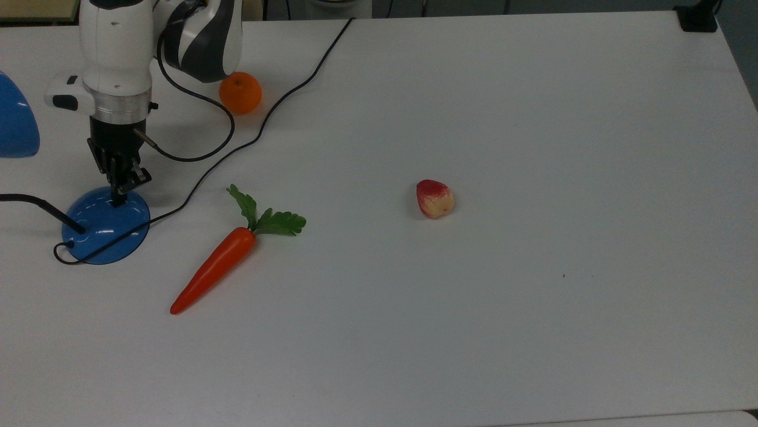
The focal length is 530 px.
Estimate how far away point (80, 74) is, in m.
0.73
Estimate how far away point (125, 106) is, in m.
0.71
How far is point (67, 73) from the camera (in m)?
0.73
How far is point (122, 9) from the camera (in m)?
0.63
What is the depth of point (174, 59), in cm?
73.8
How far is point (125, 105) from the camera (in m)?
0.71
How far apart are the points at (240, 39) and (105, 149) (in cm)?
25.2
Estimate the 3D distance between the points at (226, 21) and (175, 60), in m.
0.09
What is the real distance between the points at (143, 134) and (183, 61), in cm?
13.0
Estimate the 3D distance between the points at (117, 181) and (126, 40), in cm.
25.9
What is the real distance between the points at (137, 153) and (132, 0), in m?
0.23
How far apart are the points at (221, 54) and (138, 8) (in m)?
0.12
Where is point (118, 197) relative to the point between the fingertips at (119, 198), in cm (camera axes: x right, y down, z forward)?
0.6, -0.2, -1.5
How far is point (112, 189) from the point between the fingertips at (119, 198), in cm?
2.8
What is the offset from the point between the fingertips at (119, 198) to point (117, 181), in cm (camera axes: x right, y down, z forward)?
2.1, -2.6, -4.9
